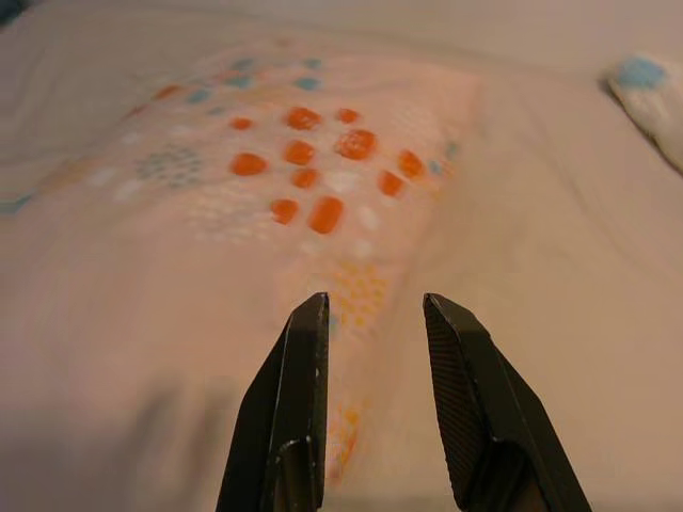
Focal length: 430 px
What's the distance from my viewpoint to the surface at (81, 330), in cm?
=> It's about 28.0 centimetres away.
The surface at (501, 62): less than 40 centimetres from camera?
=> No
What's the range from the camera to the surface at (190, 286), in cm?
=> It's about 30.3 centimetres away.
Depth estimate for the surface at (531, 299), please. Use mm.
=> Its depth is about 497 millimetres.
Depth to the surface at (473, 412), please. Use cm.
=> Depth: 7.6 centimetres.
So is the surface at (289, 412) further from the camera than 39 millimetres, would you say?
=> Yes
